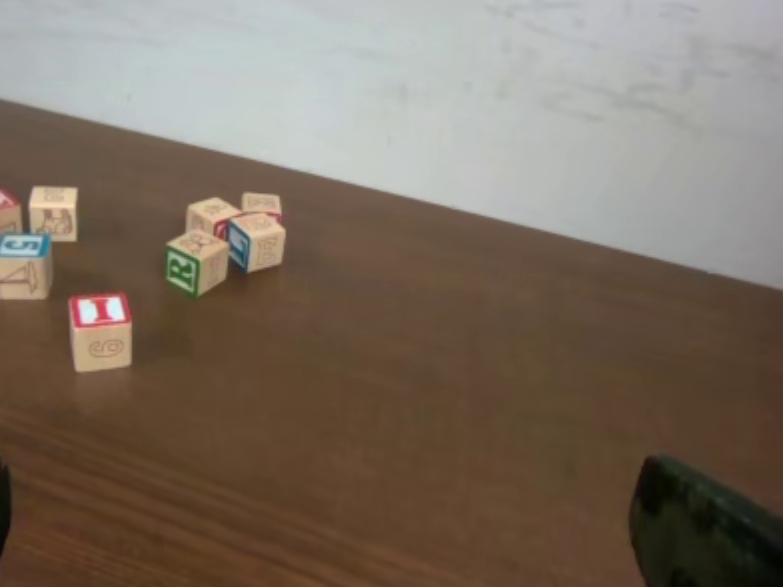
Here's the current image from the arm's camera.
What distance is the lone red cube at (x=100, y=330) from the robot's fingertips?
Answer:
27.2 cm.
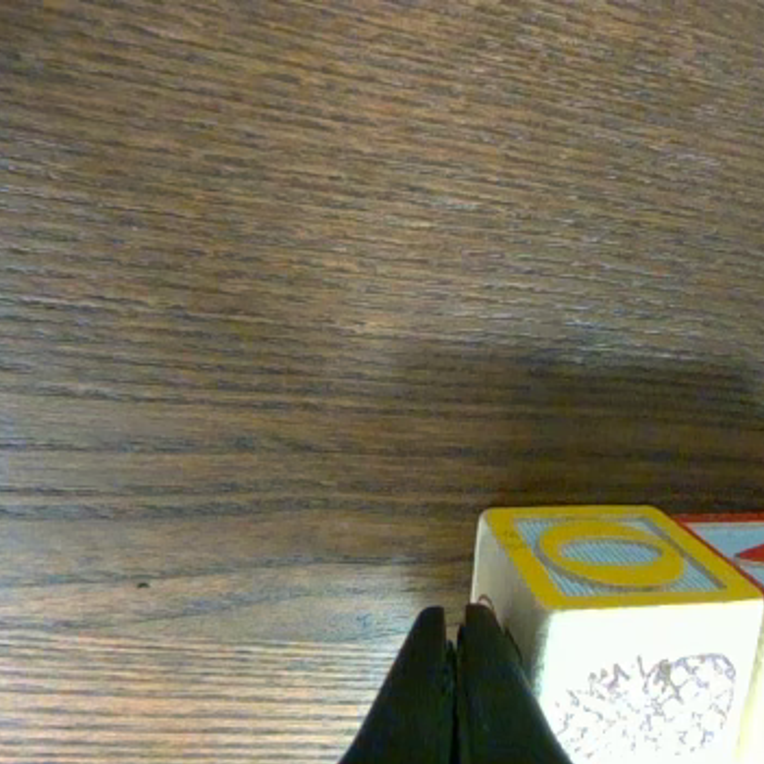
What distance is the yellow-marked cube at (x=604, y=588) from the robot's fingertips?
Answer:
2.3 cm.
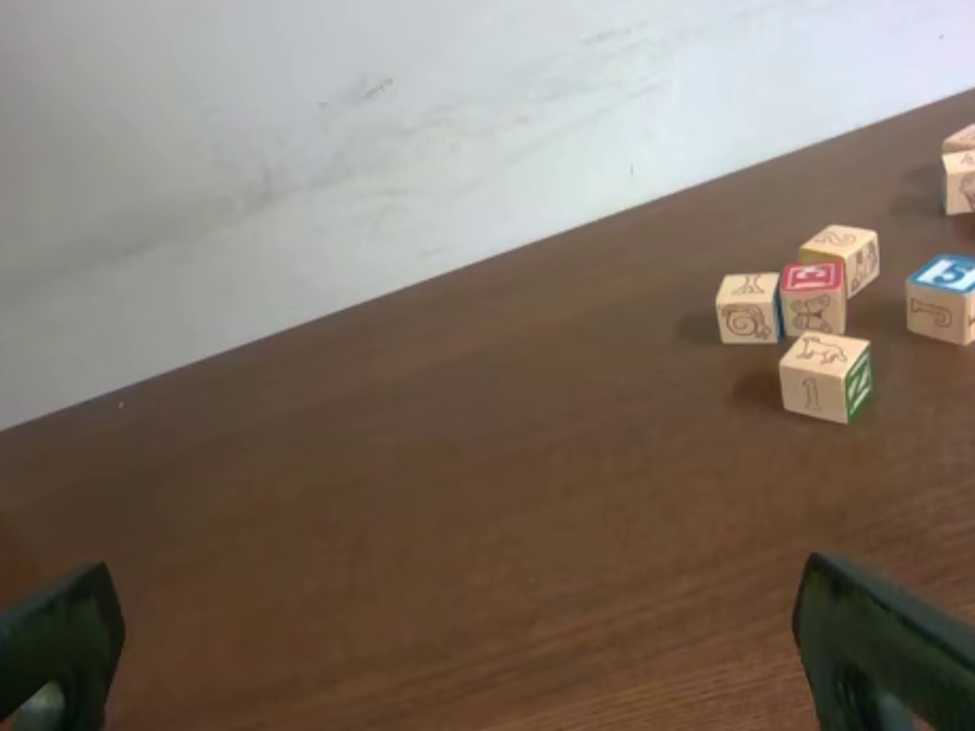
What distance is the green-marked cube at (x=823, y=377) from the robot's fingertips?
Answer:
27.4 cm.
